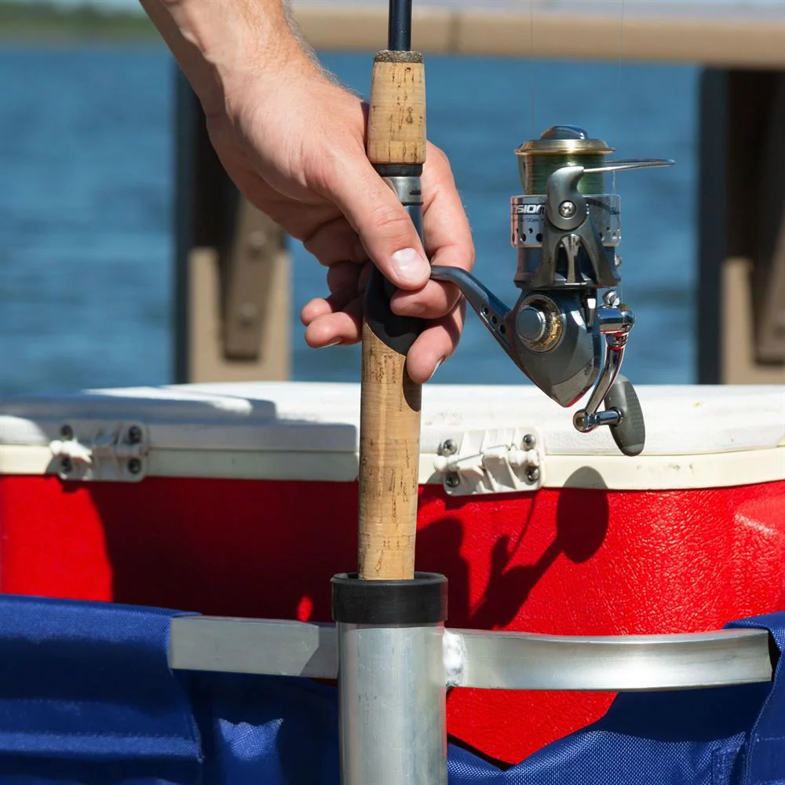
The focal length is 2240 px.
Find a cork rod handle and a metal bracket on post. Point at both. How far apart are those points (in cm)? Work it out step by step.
Cork rod handle: at (385, 361), depth ≈ 109.1 cm
Metal bracket on post: at (475, 655), depth ≈ 107.4 cm
Difference in the image plane ≈ 14.7 cm
Depth difference = 109.1 - 107.4 = 1.7 cm
Total distance = √(difference in the image plane² + depth difference²) = √(14.7² + 1.7²) = 14.8 cm
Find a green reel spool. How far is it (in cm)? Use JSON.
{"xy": [560, 157], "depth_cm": 106.9}
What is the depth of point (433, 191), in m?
1.17
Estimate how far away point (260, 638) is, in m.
1.10
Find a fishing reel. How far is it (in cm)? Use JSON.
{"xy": [567, 283], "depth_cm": 105.7}
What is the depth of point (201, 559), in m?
1.30
